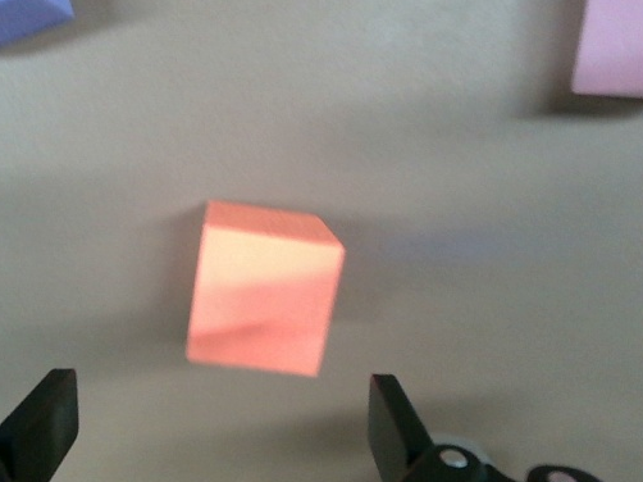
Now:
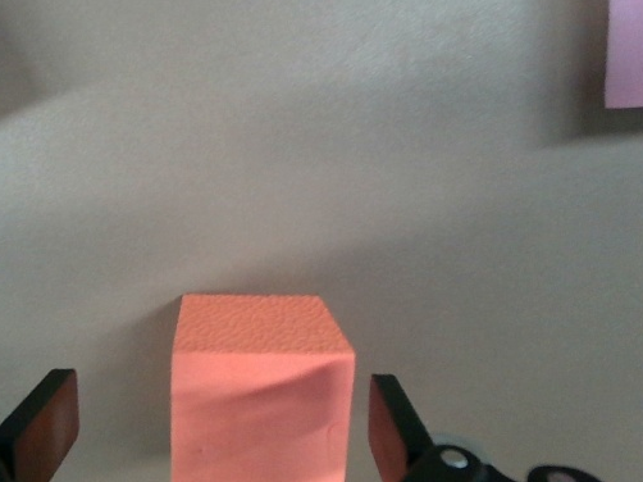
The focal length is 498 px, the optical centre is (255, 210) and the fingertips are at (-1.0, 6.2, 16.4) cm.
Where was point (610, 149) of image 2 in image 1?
[571, 126]
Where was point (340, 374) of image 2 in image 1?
[330, 261]
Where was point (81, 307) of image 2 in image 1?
[124, 199]
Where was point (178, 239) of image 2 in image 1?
[211, 153]
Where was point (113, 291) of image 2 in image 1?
[152, 189]
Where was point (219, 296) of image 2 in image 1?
[238, 204]
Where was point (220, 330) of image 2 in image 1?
[241, 221]
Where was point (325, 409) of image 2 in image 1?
[315, 287]
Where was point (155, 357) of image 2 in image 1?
[179, 251]
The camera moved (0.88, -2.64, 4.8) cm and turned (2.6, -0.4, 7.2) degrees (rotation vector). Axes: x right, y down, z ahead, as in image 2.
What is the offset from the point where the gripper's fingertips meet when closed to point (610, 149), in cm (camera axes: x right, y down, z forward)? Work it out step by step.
Match in image 1: (571, 126)
Lens distortion: small
Without the rotation = (571, 126) rotated by (-2.6, 0.4, -7.2) degrees = (562, 110)
Shift in x = 562 - 610 = -48 px
Pixels from centre = 562 - 255 = 307 px
Depth = (focal length * move right - pixels from centre * move ahead) / shift = (498 * 0.88 - 307 * 4.8) / (-48) = (438.24 - 1473.6) / (-48) = -1035.36 / (-48) = 21.6 cm
Right of the camera ≈ 15.6 cm
Down from the camera ≈ -2.7 cm
Offset = (right, down, depth) - fingertips = (15.6, -2.7, 21.6) - (-1.0, 6.2, 16.4) = (16.6, -8.9, 5.2) cm
Between the fingers? no
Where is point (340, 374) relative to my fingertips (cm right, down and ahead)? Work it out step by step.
Match in image 1: (330, 261)
Lens distortion: small
Without the rotation = (330, 261) rotated by (-2.6, 0.4, -7.2) degrees = (341, 274)
Shift in y = 274 - 374 = -100 px
Pixels from centre = 274 - 210 = 64 px
Depth = (focal length * move down - pixels from centre * move ahead) / shift = (498 * (-2.64) - 64 * 4.8) / (-100) = (-1314.72 - 307.2) / (-100) = -1621.92 / (-100) = 16.2 cm
Right of the camera = (x - centre x) * depth / focal length = (340 - 255) * 16.2 / 498 = 2.8 cm
Down from the camera = (y - centre y) * depth / focal length = (374 - 210) * 16.2 / 498 = 5.3 cm
Offset = (right, down, depth) - fingertips = (2.8, 5.3, 16.2) - (-1.0, 6.2, 16.4) = (3.8, -0.9, -0.2) cm
Between the fingers? maybe
